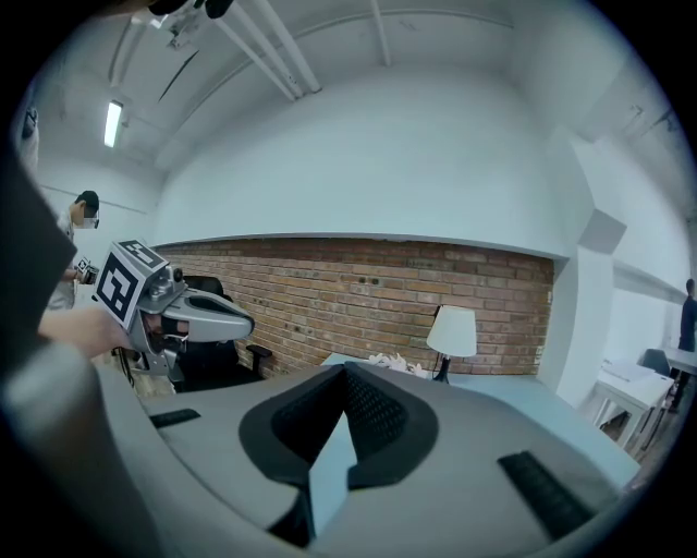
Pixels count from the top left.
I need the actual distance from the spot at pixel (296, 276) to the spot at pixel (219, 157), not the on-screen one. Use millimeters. 1657 mm
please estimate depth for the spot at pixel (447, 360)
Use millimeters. 593 mm
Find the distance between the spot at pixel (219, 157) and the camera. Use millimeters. 1238 mm
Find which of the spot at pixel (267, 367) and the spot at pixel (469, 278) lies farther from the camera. the spot at pixel (267, 367)
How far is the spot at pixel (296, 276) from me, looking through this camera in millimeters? 991 mm
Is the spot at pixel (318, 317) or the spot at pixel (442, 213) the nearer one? the spot at pixel (442, 213)
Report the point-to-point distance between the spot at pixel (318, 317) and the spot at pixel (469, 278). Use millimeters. 839 mm
